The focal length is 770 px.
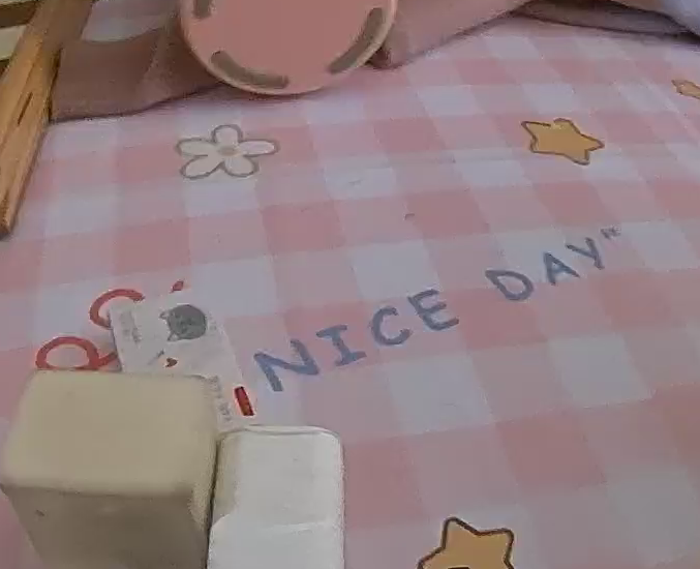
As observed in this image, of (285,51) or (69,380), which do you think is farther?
(285,51)

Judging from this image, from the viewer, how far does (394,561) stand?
0.182 m

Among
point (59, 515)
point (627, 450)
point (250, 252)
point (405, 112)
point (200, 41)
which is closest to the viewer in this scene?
point (59, 515)

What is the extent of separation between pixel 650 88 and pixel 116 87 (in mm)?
261

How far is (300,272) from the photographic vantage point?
256 millimetres

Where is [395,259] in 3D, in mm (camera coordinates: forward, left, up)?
(262, -15, 9)

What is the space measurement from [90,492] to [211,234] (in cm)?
14.4

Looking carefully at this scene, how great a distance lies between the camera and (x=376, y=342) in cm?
23.4

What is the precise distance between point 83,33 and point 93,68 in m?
0.055

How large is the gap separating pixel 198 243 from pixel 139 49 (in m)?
0.141

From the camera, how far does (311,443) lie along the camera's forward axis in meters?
0.157

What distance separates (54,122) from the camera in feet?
1.057

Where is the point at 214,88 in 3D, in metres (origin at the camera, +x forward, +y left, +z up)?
(0.340, 0.060, 0.090)

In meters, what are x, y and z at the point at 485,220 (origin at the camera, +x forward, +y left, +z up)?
(0.280, -0.049, 0.024)

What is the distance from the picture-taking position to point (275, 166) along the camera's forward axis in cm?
29.8

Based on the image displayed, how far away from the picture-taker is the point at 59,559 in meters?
0.154

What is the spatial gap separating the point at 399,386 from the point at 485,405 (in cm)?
2.6

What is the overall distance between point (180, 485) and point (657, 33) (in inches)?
16.01

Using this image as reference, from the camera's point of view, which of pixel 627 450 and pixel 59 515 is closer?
pixel 59 515

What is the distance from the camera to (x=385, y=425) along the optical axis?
21.2cm

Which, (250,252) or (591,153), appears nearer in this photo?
(250,252)

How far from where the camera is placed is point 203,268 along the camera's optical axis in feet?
0.836

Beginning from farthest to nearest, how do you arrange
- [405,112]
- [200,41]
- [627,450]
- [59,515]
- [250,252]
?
[405,112], [200,41], [250,252], [627,450], [59,515]
